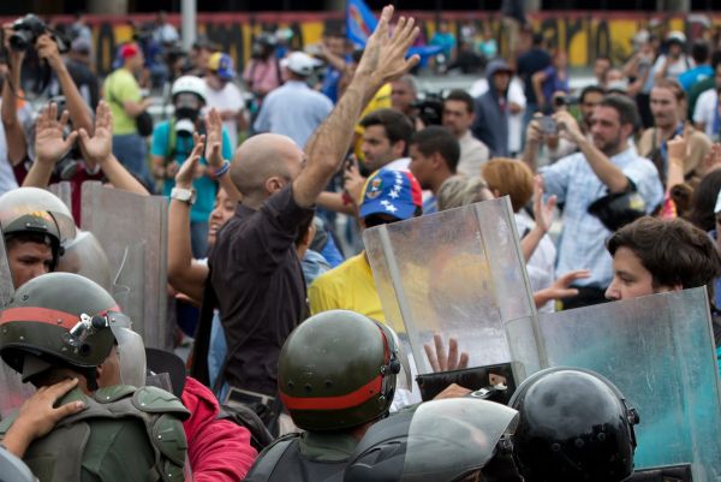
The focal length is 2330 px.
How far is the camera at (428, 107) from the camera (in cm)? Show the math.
Edge pixels: (428, 93), (428, 126)
Real size ≈ 24.4 cm
Apparent size = 126 − 93 = 33 px
Distance = focal length × real size / apparent size = 2330 × 24.4 / 33 = 1722.8 cm
